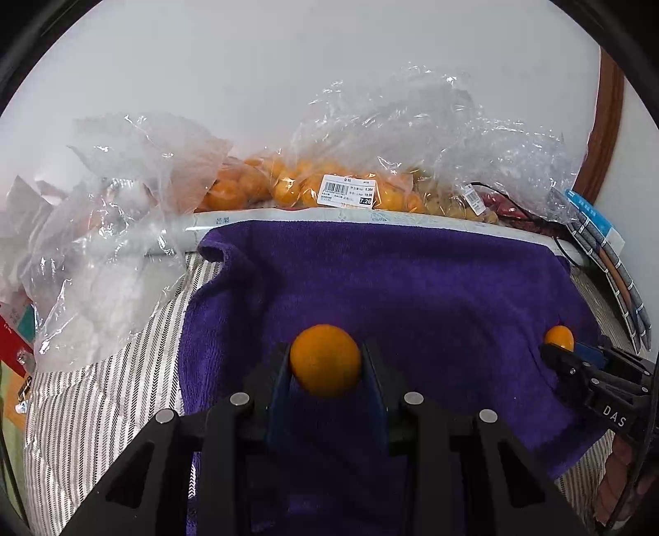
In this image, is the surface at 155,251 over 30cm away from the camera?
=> no
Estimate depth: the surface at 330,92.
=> 24cm
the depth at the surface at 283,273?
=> 18cm
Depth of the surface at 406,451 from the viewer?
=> 6cm
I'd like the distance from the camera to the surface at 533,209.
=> 24cm
